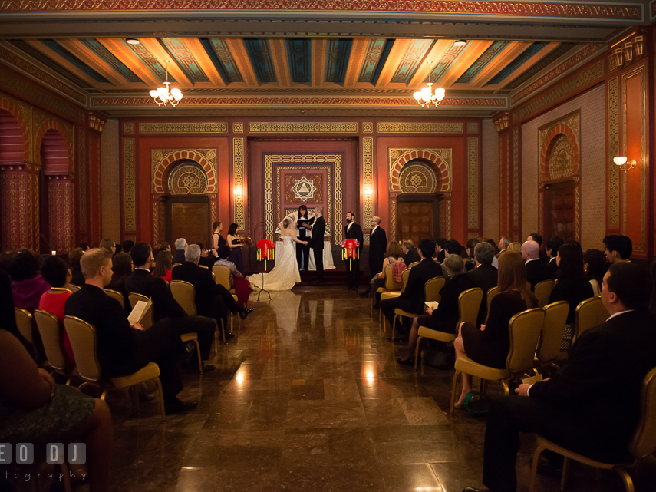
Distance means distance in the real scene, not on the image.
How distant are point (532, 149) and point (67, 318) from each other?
9.72m

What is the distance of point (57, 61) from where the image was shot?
8576 millimetres

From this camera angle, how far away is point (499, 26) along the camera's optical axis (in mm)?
6513

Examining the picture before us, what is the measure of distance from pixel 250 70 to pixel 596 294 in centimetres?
779

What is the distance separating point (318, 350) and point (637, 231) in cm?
500

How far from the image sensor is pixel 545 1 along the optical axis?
625 cm

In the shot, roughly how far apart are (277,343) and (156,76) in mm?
6935

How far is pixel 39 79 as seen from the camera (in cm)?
856

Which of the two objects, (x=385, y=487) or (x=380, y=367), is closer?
(x=385, y=487)

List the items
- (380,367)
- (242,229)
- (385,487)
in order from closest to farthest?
(385,487) → (380,367) → (242,229)

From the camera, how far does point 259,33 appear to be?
660 cm

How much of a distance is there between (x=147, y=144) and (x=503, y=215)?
28.7 ft

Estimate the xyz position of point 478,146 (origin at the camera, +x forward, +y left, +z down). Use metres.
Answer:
(11.60, -3.74, -2.48)

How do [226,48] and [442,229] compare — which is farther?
[442,229]

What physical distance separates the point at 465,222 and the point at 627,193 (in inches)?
194

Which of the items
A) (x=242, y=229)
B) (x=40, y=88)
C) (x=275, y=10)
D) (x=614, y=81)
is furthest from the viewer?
(x=242, y=229)

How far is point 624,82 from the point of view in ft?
22.7

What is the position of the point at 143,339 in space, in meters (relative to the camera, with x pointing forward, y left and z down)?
(3.02, 1.19, 0.60)

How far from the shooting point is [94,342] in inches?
106

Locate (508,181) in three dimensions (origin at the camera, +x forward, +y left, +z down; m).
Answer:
(10.93, -4.22, -1.51)

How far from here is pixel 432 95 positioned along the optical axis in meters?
9.30

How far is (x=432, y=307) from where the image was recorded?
4215 millimetres

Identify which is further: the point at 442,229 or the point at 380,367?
the point at 442,229
